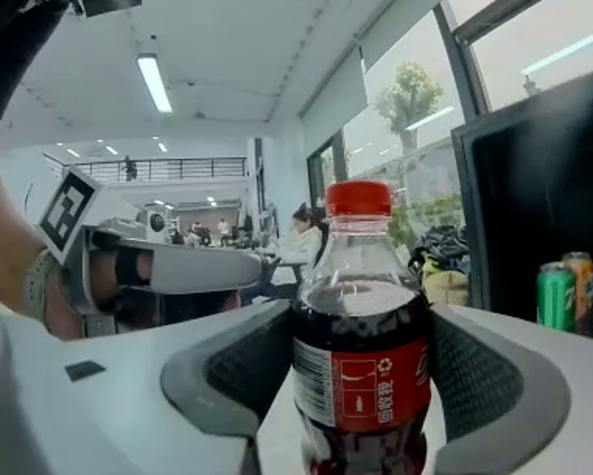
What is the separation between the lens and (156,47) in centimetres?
195.9

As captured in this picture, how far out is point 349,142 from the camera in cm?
219.1

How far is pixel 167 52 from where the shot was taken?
2068 millimetres

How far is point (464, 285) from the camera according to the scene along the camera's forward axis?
3.133ft

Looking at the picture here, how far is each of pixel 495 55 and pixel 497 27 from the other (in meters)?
0.16

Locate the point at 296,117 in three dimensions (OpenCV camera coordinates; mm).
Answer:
(-62, -1804, 3302)

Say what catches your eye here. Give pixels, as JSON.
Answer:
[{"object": "bottle", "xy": [360, 376]}]

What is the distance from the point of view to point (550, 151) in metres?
0.20

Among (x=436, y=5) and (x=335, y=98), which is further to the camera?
(x=335, y=98)

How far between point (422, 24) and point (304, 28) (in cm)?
138.7

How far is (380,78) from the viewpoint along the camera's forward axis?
152.1 cm

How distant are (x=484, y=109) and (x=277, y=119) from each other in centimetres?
356.1

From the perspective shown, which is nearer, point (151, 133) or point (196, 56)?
point (196, 56)

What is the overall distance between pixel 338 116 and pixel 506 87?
67.18 inches

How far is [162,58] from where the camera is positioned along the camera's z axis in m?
2.15

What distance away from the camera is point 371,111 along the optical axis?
173.7 centimetres

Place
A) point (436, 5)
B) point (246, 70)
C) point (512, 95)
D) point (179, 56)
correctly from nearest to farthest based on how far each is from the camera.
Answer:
point (512, 95) < point (436, 5) < point (179, 56) < point (246, 70)

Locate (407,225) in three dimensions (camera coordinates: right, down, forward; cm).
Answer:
(82.0, -7.3, 163.0)
